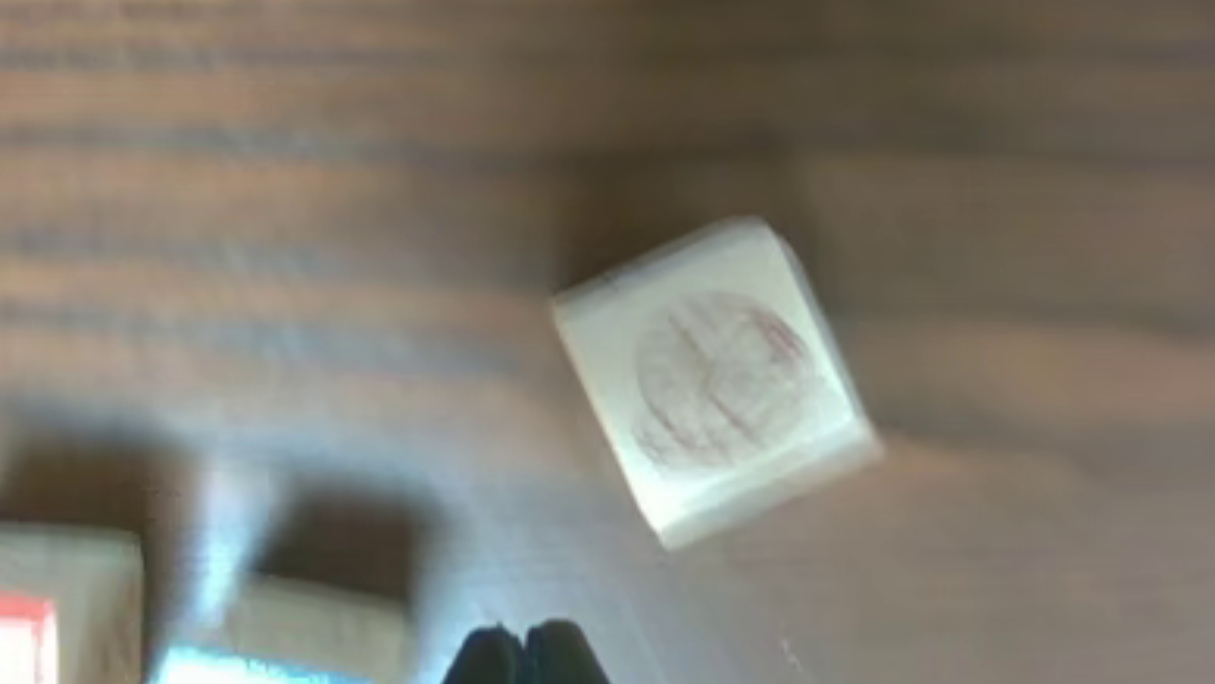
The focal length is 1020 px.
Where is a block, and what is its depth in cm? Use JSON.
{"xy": [701, 348], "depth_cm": 12.7}
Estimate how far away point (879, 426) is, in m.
0.157
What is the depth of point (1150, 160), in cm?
15.3
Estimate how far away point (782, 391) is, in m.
0.127
